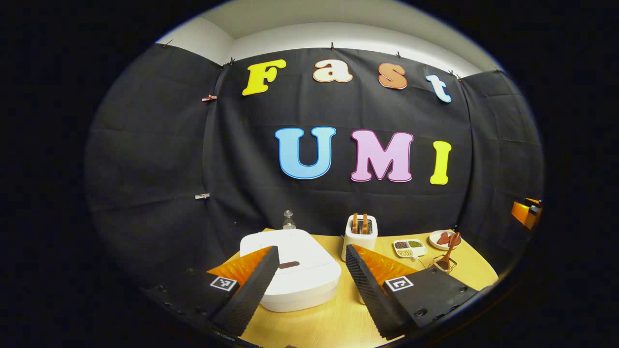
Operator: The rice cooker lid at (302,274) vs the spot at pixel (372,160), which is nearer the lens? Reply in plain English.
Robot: Comparing the rice cooker lid at (302,274) and the spot at pixel (372,160), the smaller distance from the camera belongs to the rice cooker lid at (302,274).
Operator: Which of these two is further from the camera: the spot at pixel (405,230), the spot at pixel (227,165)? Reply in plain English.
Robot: As for the spot at pixel (405,230) and the spot at pixel (227,165), the farther away is the spot at pixel (227,165).
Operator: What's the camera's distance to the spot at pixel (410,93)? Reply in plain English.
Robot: From where the picture was taken, the spot at pixel (410,93) is about 62.5 cm away.
